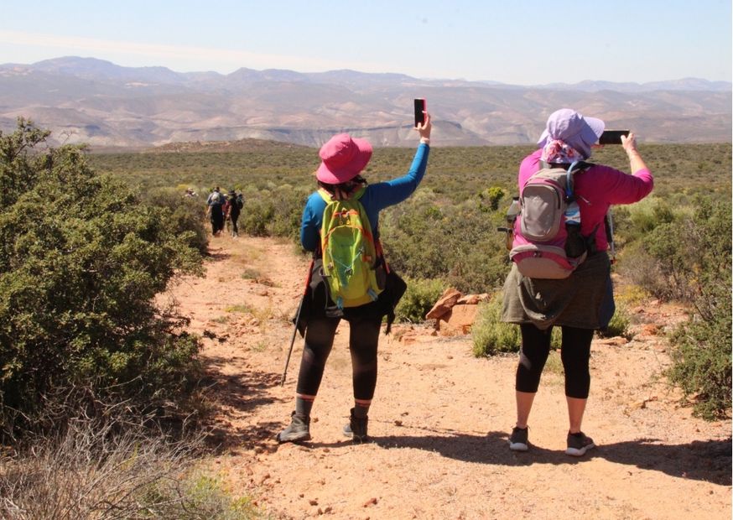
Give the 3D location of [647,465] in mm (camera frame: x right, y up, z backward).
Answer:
(1452, -1066, -3994)

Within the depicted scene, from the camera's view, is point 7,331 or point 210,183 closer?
point 7,331

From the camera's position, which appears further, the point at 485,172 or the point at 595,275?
the point at 485,172

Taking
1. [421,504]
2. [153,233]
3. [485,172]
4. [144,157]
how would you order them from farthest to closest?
[144,157]
[485,172]
[153,233]
[421,504]

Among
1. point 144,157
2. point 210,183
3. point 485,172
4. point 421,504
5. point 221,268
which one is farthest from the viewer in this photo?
point 144,157

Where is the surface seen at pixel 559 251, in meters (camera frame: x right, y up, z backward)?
(0.92, 0.04, -3.66)

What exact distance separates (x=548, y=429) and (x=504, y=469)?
2.23 ft

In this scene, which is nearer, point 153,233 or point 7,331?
point 7,331

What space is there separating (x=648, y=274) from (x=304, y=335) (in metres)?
6.41

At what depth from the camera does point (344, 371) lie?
6.30 metres

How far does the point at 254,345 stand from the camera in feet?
24.1

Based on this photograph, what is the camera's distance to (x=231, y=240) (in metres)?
17.7

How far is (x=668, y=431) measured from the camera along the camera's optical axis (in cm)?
452

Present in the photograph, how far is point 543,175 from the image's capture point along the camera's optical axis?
3674 mm

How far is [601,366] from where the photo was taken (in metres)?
5.89

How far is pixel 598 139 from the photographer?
3.83 m

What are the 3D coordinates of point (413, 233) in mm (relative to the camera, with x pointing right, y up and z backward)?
(801, 447, -13039)

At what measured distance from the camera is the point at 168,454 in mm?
3574

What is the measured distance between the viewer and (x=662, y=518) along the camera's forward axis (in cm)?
340

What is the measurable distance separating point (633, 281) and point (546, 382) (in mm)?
4922

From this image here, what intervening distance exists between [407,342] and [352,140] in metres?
3.58

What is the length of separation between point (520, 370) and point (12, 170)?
169 inches

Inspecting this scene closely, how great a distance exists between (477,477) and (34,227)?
118 inches
